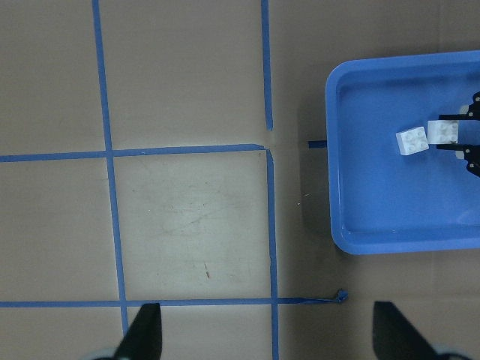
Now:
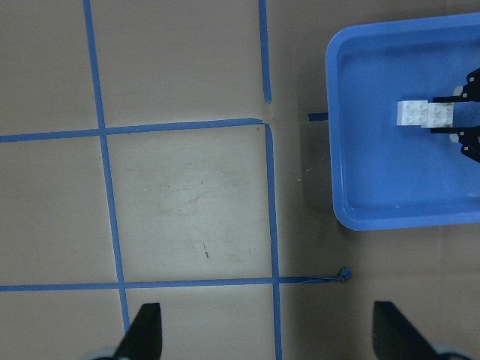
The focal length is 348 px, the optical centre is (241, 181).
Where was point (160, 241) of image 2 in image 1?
[162, 261]
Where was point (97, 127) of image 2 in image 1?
[104, 149]
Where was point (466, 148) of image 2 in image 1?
moved
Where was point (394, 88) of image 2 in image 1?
[391, 118]
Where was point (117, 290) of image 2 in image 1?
[118, 308]
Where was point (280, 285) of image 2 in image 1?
[279, 305]
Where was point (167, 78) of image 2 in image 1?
[173, 104]
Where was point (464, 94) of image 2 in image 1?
moved
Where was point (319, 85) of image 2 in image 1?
[319, 113]
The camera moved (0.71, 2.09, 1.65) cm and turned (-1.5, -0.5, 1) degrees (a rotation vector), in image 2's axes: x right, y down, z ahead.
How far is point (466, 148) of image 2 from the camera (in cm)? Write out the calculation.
In image 1: it moved, so can't triangulate
Depth by eye: about 43.1 cm
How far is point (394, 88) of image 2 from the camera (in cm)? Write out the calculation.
In image 1: (391, 118)
Lens distortion: small
With the camera's turn undone = (391, 118) rotated by (1.5, 0.5, -1) degrees = (394, 106)
Shift in y = 106 - 88 = 18 px
Pixels from centre = 106 - 181 = -75 px
Depth = (focal length * move down - pixels from centre * move ahead) / shift = (348 * 2.09 - (-75) * 1.65) / 18 = (727.32 - (-123.75)) / 18 = 851.07 / 18 = 47.3 cm
